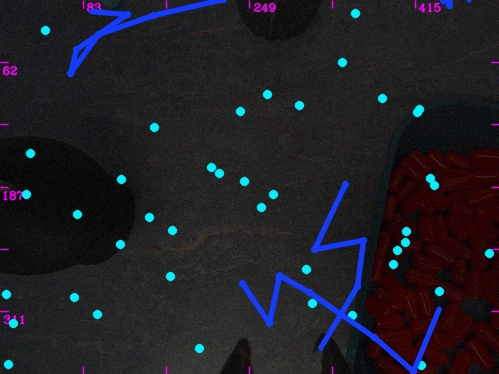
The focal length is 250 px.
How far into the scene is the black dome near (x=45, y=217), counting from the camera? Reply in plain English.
The z-distance from the camera to the black dome near (x=45, y=217) is 7.6 inches.
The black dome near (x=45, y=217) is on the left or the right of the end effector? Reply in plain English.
From the hand's current position, the black dome near (x=45, y=217) is to the left.
